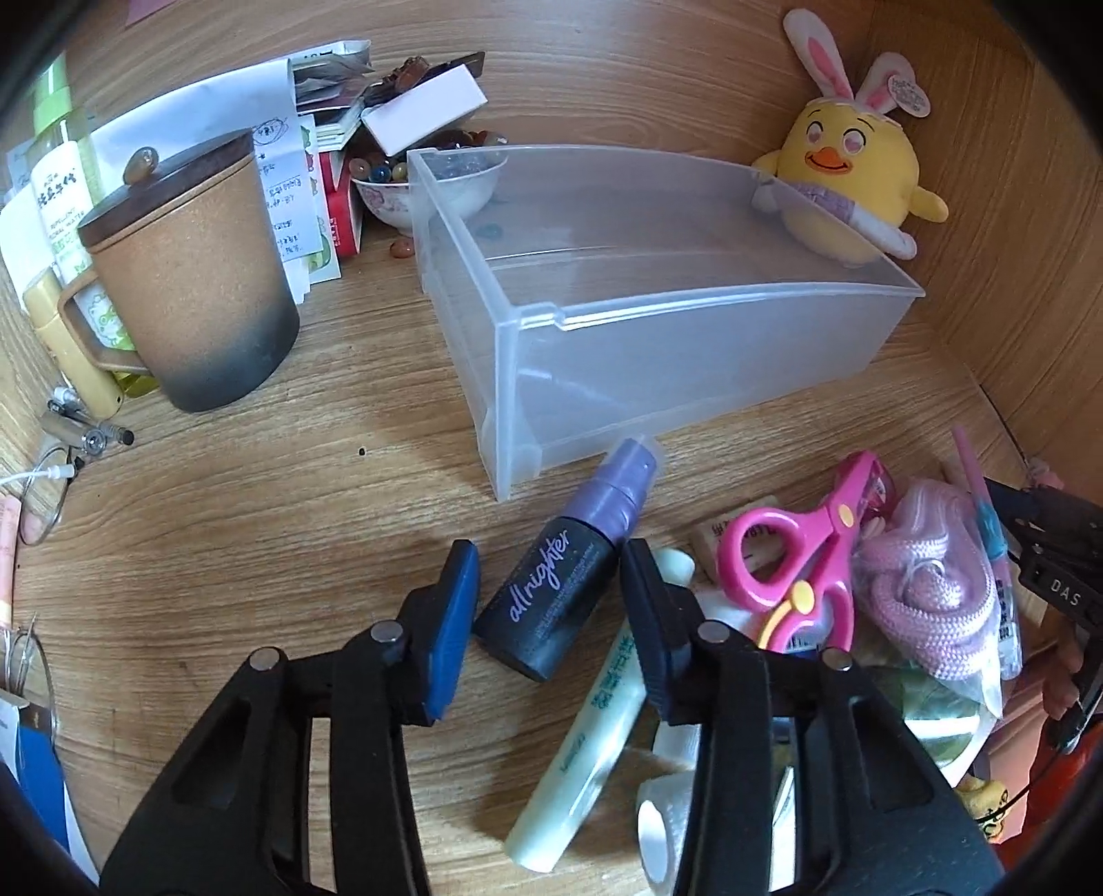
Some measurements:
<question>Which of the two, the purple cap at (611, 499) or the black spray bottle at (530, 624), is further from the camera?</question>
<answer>The purple cap.</answer>
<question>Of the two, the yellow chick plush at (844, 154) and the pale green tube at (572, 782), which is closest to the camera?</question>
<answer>The pale green tube.</answer>
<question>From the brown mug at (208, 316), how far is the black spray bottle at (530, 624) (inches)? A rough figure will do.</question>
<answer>Approximately 7 in.</answer>
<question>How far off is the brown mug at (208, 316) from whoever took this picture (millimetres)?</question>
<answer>Approximately 125 mm.</answer>
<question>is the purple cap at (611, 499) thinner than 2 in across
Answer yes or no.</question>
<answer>Yes.</answer>
